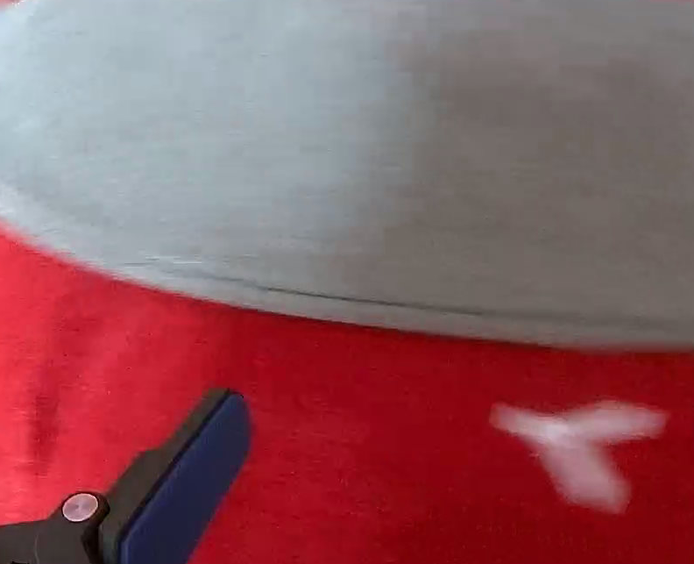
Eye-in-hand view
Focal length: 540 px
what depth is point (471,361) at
Estimated at 16.5 centimetres.
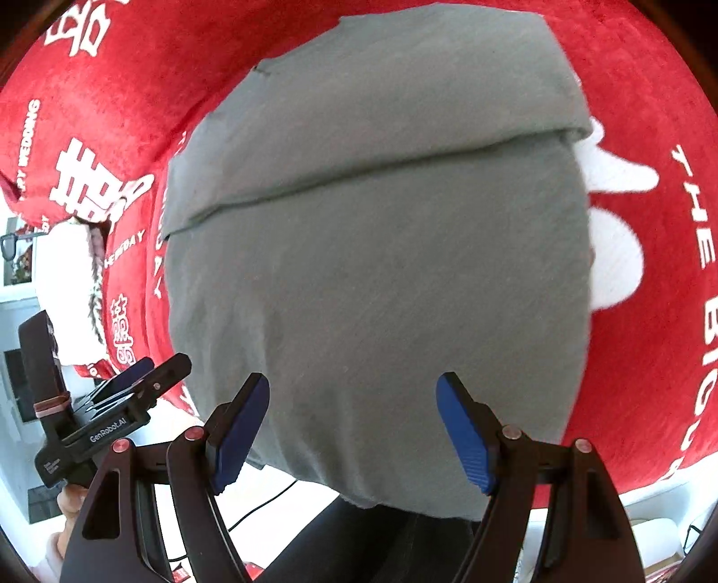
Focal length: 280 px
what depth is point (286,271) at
Estimated at 18.9 centimetres.
